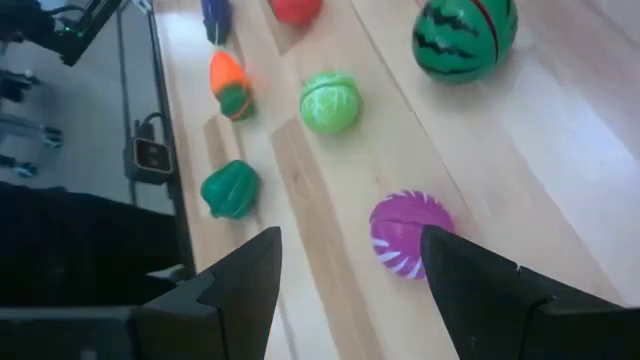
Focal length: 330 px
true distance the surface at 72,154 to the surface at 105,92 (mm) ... 597
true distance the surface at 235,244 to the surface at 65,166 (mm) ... 3096
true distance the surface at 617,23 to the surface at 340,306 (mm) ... 252
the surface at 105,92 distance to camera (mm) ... 2514
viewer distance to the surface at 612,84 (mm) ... 184
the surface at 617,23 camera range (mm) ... 188
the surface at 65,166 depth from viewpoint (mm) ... 2656
